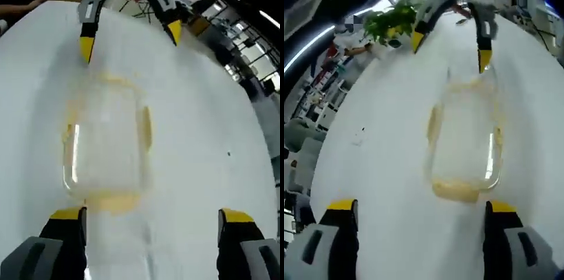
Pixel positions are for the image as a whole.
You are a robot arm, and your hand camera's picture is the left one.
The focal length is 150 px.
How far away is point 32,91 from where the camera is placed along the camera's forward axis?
0.155 metres

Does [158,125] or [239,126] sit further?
[239,126]

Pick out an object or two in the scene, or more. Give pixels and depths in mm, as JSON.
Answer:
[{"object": "yellow latch", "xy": [109, 200], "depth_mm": 156}, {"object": "container", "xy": [106, 140], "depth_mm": 185}]

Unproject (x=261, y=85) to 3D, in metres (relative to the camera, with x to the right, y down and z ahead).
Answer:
(3.636, -1.724, 3.039)

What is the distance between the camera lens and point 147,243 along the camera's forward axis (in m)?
0.155

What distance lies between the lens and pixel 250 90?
316.4cm

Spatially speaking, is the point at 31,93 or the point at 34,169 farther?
the point at 31,93

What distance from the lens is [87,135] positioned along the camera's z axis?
175 mm

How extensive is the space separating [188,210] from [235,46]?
18.062 ft

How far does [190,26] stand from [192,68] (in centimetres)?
485.3

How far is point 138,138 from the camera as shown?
20.9 cm

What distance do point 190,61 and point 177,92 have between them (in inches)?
8.92

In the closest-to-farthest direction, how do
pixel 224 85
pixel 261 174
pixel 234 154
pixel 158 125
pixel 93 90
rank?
pixel 93 90, pixel 158 125, pixel 234 154, pixel 261 174, pixel 224 85

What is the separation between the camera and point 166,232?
0.172 metres

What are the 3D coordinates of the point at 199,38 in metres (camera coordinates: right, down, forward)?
(1.795, -3.272, 3.517)

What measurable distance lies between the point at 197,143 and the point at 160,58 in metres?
0.235

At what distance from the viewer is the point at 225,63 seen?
3565 mm

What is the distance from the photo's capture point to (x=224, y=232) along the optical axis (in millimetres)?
65
